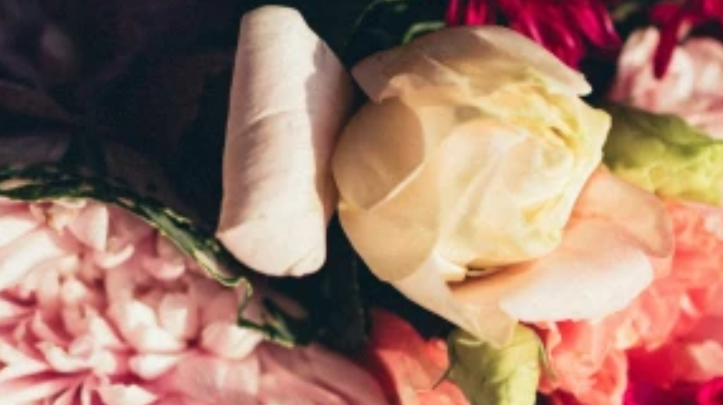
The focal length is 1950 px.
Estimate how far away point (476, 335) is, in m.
0.296
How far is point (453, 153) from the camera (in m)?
0.284
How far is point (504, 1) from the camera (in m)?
0.300
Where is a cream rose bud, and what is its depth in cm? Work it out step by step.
Position in the image: (491, 186)
Opposite edges: (355, 69), (628, 302)
Size in the image = sqrt((628 - 355)^2 + (302 - 69)^2) = 359 px
Actual size ≈ 5.3 cm
Distance = focal length * actual size / size in the image = 1950 * 5.3 / 359 = 28.8 cm
